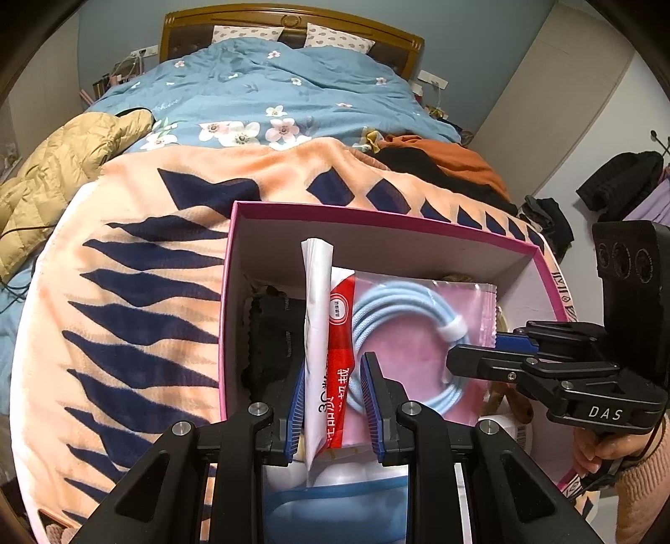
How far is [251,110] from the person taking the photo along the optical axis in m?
0.49

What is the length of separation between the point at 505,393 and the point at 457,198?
33.3 centimetres

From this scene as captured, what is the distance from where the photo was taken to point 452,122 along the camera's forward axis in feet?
5.54

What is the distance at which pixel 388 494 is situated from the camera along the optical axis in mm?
138

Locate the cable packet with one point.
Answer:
[402, 335]

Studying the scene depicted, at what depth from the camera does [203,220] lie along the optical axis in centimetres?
23.5

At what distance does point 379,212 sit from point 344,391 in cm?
11.0

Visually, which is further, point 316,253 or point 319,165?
point 319,165

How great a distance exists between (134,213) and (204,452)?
0.957 ft

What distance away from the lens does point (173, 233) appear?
22.1 centimetres

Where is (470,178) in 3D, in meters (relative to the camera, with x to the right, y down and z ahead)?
(0.340, -0.287, 0.541)

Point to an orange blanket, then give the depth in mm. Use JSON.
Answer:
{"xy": [138, 293], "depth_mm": 187}

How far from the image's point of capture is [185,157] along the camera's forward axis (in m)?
0.28

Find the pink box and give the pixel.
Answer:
(228, 293)

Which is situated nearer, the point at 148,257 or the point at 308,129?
the point at 148,257

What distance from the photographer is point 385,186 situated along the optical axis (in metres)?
0.32

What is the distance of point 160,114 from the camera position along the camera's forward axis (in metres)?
0.45

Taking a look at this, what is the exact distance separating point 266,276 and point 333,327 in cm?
9.8

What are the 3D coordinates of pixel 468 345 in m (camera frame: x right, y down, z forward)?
(0.074, 0.030, 0.129)

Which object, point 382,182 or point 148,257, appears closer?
point 148,257
